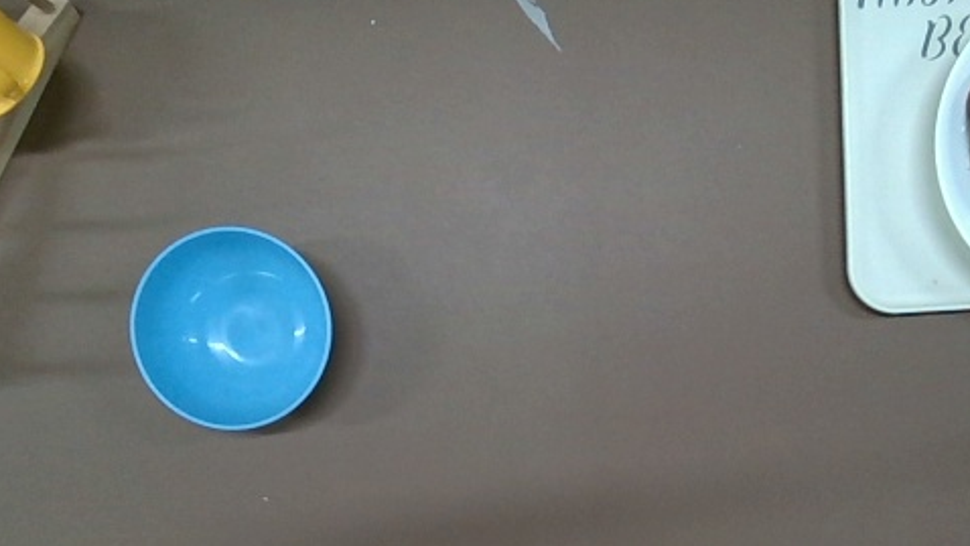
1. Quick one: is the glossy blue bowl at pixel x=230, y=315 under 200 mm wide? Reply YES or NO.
YES
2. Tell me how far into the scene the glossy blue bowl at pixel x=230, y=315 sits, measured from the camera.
about 560 mm
